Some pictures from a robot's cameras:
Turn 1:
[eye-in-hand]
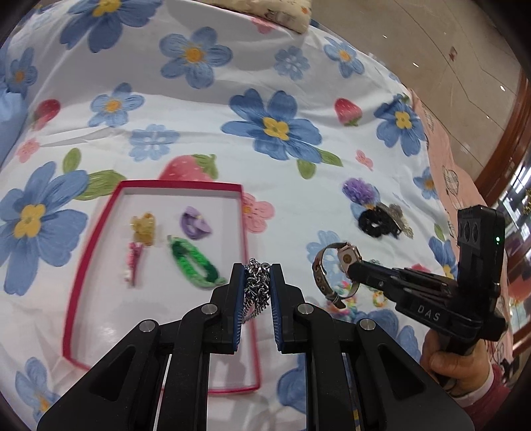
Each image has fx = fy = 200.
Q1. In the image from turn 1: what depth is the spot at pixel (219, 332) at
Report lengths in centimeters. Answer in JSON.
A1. {"estimate_cm": 6.8}

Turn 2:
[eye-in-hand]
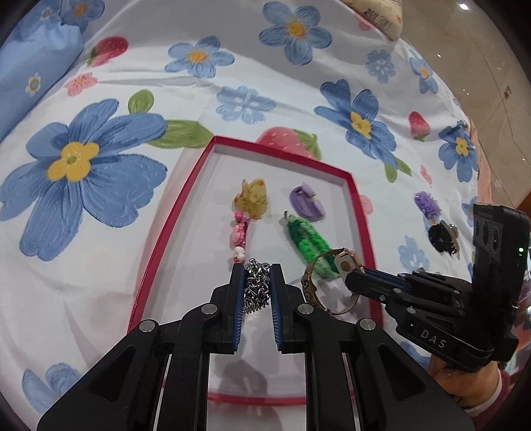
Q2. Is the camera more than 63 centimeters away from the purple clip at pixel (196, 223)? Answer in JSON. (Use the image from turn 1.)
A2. {"estimate": false}

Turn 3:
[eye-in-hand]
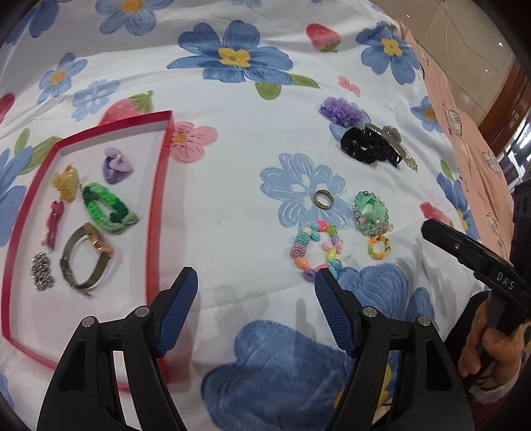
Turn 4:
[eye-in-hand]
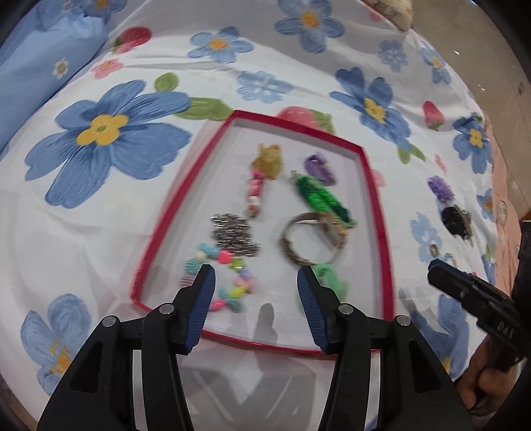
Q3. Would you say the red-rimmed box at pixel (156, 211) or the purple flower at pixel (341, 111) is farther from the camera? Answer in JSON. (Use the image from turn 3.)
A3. {"estimate": "purple flower"}

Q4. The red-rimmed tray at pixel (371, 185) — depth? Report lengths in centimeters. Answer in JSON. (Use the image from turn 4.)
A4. {"estimate_cm": 23.8}

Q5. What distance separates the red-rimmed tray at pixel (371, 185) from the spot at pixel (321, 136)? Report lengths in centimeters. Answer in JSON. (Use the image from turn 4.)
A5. {"estimate_cm": 11.2}

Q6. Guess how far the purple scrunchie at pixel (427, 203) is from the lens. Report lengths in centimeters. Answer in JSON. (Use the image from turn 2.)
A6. {"estimate_cm": 35.7}

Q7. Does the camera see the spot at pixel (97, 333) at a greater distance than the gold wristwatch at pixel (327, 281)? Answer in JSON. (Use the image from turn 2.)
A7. {"estimate": false}

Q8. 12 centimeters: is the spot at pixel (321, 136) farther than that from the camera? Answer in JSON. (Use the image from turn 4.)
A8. {"estimate": true}

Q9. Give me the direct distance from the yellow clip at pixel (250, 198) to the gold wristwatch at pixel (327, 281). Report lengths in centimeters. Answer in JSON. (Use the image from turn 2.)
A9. {"estimate_cm": 12.1}

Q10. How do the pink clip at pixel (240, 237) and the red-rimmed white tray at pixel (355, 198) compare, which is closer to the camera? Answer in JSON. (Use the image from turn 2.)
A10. {"estimate": "pink clip"}

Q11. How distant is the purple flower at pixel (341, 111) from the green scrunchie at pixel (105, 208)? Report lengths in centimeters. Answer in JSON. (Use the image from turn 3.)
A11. {"estimate_cm": 37.5}

